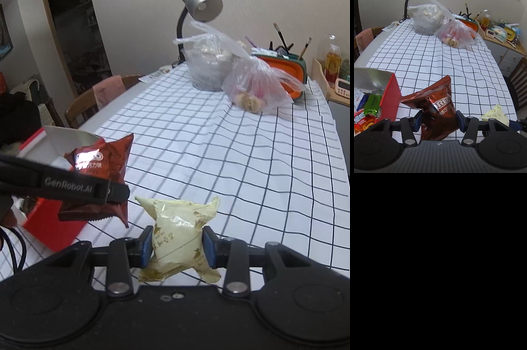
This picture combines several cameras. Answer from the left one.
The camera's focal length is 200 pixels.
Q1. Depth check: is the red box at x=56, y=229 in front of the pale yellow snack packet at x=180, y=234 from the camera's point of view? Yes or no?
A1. no

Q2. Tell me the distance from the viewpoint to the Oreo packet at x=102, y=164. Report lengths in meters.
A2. Maybe 0.190 meters.

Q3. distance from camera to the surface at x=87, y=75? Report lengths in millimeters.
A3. Close to 3030 millimeters.

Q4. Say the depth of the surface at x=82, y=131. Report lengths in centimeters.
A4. About 37.4 centimeters from the camera.

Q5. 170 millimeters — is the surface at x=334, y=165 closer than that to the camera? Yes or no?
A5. no

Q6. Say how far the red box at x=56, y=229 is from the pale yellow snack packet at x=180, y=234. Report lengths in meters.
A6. roughly 0.263 meters

